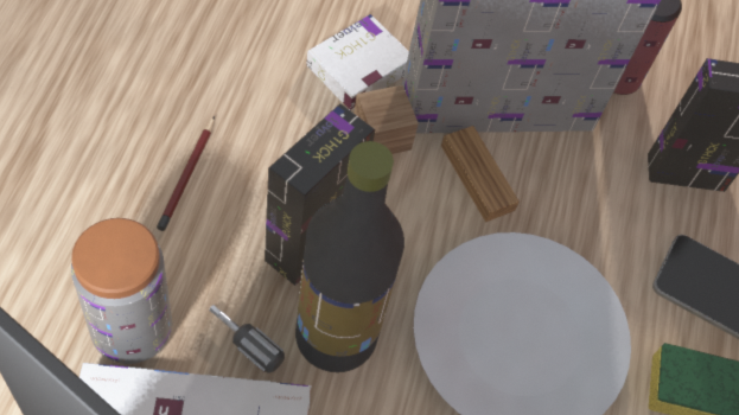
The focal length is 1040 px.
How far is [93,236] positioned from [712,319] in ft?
1.913

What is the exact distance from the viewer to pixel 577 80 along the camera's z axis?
3.348 feet

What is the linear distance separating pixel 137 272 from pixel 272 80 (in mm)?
347

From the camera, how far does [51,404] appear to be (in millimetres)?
552

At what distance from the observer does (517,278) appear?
1.005m

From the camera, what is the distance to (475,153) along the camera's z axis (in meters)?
1.053

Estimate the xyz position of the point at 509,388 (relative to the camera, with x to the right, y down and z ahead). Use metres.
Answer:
(0.128, 0.165, 0.949)

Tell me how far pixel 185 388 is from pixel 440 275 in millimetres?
259

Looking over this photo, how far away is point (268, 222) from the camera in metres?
0.921

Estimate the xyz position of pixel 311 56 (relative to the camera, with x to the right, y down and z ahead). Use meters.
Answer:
(-0.061, -0.158, 1.088)

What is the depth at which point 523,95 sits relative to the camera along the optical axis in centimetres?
103.6

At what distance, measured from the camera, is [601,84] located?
1031mm

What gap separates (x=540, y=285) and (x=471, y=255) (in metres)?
0.073

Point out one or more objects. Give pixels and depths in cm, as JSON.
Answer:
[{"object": "pencil", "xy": [185, 177], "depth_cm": 101.7}, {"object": "box", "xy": [720, 125], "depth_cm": 98.3}, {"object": "phone", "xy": [736, 300], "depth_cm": 101.3}, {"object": "screwdriver", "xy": [253, 343], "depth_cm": 92.5}]

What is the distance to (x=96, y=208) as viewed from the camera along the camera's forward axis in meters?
1.001
